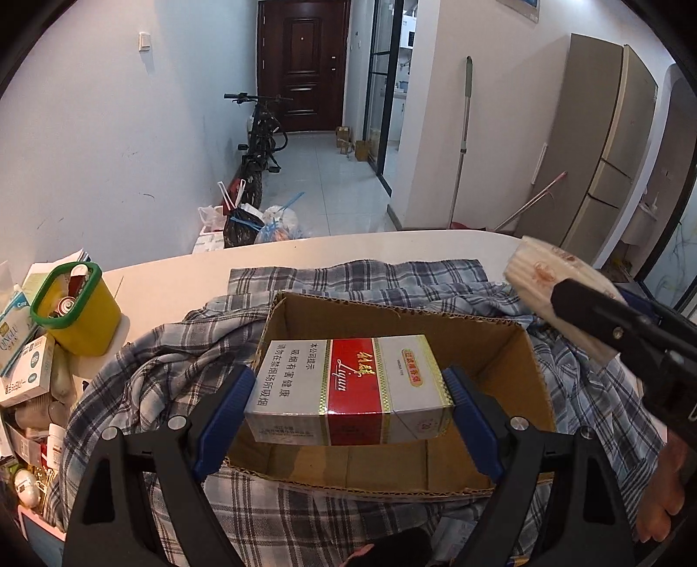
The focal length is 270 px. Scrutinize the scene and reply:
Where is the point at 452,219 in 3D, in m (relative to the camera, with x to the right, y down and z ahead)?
(0.632, -0.454, 1.502)

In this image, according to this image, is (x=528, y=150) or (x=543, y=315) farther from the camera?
(x=528, y=150)

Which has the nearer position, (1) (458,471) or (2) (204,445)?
(2) (204,445)

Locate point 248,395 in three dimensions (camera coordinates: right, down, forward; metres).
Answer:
(-0.043, 0.043, 0.103)

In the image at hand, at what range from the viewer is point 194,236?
1291mm

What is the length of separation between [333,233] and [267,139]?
3.861 feet

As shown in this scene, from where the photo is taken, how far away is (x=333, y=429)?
9.9 cm

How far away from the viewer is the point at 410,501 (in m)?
0.169

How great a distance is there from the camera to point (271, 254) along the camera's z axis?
15.01 inches

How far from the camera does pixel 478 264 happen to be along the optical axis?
39.2 cm

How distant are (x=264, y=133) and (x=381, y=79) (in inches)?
45.83

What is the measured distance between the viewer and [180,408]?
0.210 m

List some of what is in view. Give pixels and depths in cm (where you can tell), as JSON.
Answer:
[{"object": "tissue pack", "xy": [545, 271], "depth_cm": 10.2}, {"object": "yellow bin", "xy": [76, 316]}, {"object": "crumpled plaid shirt", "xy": [166, 358], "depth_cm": 21.9}, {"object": "open cardboard box", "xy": [497, 336], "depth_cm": 20.5}]

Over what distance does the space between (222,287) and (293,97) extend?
380.2 centimetres

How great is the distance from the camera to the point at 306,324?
0.692 feet

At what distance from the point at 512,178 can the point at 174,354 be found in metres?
1.925

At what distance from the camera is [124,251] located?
66.1 centimetres

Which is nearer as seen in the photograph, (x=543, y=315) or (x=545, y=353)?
(x=543, y=315)
